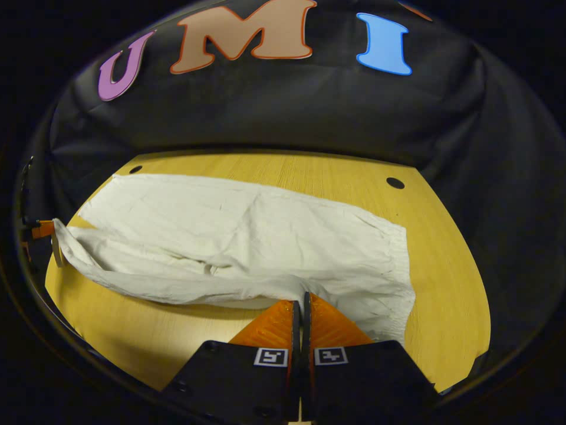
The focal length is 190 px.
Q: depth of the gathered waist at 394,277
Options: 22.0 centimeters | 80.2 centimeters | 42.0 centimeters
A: 22.0 centimeters
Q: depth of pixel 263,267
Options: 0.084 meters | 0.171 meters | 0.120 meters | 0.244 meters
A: 0.244 meters
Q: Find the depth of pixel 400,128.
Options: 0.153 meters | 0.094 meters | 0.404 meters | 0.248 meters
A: 0.404 meters
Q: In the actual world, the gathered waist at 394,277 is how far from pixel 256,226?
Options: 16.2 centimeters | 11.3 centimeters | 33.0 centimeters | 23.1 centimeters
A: 23.1 centimeters
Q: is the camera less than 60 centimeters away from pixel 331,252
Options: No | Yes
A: Yes
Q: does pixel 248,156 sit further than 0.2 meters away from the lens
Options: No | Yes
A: Yes
